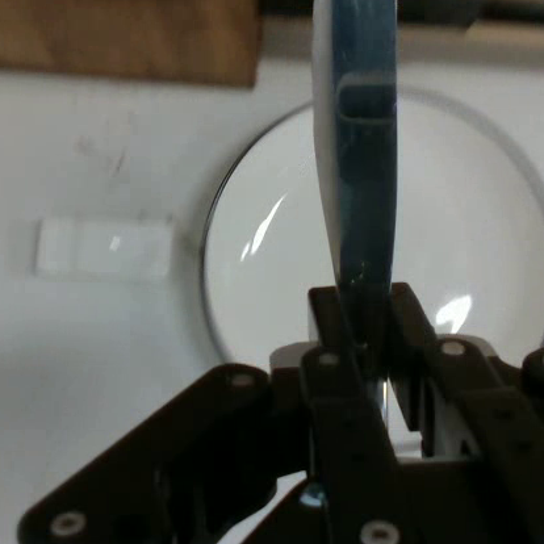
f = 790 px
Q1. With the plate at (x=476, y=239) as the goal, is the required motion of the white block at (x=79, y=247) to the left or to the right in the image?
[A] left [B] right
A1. [B] right

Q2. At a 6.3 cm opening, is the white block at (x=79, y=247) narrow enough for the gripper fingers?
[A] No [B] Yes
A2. [B] Yes

